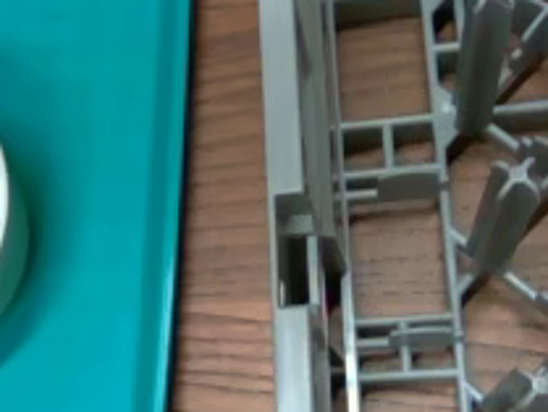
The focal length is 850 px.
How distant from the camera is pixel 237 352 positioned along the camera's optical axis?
0.31 metres

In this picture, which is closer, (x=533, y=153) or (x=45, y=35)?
(x=533, y=153)

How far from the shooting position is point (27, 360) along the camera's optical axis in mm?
316

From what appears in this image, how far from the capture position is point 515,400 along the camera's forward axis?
0.22 meters

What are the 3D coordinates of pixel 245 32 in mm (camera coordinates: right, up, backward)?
(-12, 68, -348)

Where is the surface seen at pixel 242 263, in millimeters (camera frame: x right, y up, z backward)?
(-12, -22, -318)

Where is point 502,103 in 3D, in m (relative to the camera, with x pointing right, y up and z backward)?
(0.082, 0.036, -0.321)

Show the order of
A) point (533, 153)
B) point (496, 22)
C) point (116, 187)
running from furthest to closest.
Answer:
point (116, 187) → point (533, 153) → point (496, 22)

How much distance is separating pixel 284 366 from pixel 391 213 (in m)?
0.13

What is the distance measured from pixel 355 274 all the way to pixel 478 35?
10.0 centimetres

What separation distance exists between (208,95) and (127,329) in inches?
3.84

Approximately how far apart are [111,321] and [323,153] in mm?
109

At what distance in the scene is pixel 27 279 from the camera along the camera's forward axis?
326 millimetres

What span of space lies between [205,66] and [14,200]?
98mm

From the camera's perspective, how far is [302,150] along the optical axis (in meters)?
0.22

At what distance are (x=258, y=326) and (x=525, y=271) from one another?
0.10 metres

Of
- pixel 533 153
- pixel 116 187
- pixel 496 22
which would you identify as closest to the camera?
pixel 496 22

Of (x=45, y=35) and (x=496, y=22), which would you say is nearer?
(x=496, y=22)

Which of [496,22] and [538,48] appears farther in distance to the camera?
[538,48]

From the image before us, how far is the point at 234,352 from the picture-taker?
0.31 metres

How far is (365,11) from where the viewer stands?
13.25 inches

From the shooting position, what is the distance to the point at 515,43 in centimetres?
31.9

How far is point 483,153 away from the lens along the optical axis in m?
0.32
